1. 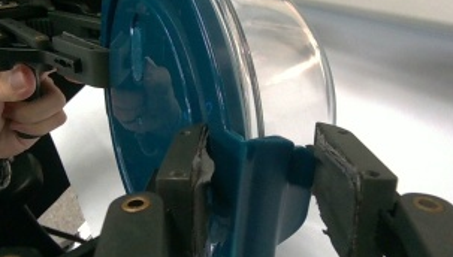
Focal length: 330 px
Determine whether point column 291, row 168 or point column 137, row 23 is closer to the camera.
point column 291, row 168
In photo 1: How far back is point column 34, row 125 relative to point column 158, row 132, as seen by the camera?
around 101 mm
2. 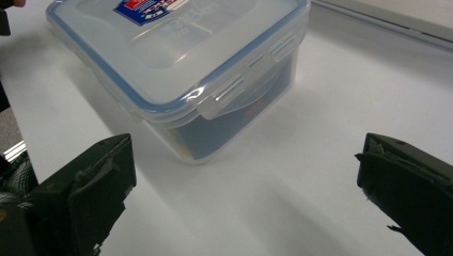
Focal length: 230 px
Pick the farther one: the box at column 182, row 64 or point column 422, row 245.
the box at column 182, row 64
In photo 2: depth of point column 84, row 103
around 222 mm
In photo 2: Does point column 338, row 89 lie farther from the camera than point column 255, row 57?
yes
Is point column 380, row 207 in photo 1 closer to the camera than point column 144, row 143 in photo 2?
yes
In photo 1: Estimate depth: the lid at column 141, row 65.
around 160 mm
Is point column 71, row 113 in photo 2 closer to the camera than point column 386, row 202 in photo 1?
no
